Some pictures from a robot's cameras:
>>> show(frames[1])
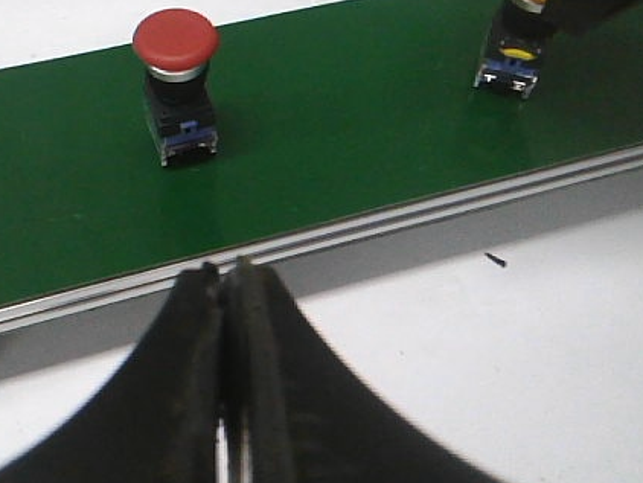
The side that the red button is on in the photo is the left.
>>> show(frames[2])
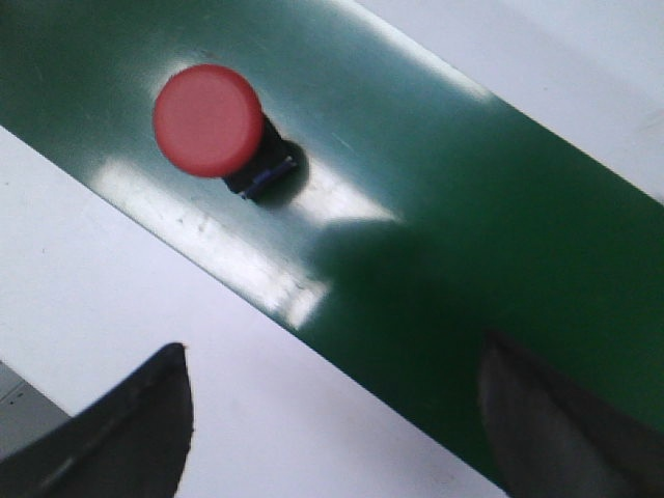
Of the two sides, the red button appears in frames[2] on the left.
